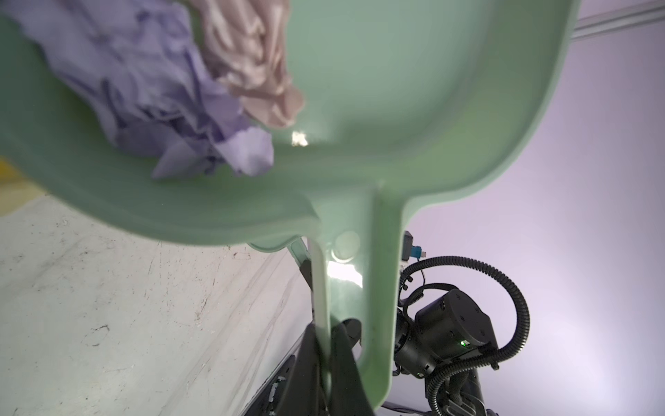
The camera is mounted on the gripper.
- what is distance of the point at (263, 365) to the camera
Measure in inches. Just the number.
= 21.3
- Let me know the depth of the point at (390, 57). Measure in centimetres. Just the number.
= 7.0
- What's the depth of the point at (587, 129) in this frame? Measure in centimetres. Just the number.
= 54.7
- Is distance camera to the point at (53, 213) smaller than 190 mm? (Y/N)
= N
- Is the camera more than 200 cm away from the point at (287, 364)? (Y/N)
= N
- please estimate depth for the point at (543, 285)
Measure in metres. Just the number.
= 0.603
